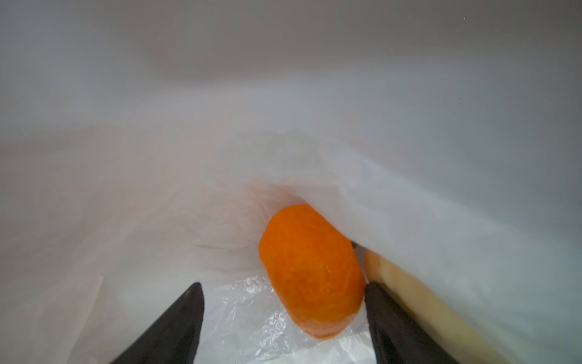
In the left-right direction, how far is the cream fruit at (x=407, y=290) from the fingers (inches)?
1.8 in to the right.

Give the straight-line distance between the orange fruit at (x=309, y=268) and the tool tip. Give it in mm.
17 mm.

